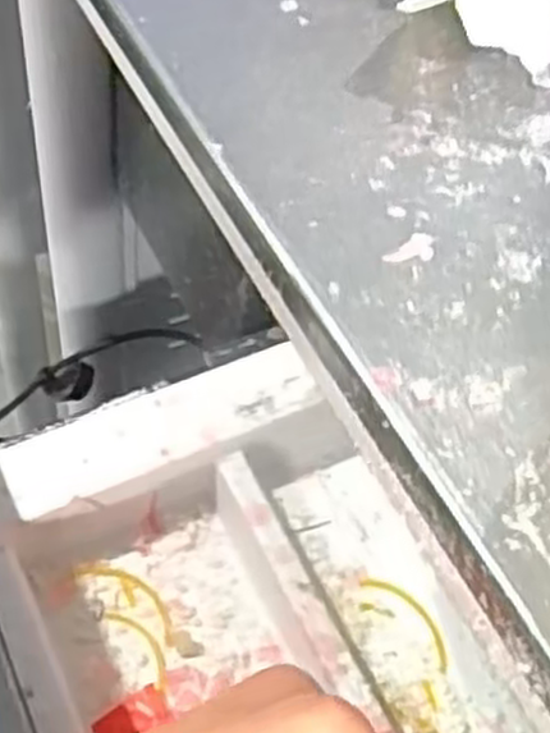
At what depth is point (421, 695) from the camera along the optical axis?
34.5 centimetres

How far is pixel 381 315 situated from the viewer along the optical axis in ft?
0.716

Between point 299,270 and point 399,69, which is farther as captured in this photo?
point 399,69

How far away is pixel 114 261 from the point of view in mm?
559

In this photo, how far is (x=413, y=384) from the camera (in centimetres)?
20.9

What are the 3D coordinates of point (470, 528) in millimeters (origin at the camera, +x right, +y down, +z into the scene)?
(37, 31, 194)

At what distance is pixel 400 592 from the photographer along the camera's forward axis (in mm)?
365

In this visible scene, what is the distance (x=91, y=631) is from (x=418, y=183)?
0.655 feet

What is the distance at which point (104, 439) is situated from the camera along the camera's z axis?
1.135ft

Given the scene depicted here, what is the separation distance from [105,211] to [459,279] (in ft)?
1.068

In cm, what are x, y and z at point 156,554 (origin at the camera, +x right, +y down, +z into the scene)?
(-4.3, 6.9, 36.4)

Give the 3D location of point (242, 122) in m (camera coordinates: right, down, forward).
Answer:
(-0.008, -0.062, 0.247)

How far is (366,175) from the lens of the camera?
0.788 ft

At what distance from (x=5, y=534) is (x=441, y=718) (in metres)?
0.158

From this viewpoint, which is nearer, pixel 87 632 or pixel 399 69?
pixel 399 69

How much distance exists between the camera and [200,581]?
361mm

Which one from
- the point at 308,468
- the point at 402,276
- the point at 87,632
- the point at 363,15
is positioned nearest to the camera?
the point at 402,276

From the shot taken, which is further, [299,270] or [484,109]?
[484,109]

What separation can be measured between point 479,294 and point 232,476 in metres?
0.155

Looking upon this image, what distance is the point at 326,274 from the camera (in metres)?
0.224

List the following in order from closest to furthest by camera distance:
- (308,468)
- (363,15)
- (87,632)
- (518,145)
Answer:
(518,145) < (363,15) < (87,632) < (308,468)

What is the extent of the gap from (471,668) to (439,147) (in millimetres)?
193

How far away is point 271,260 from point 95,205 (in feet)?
0.996
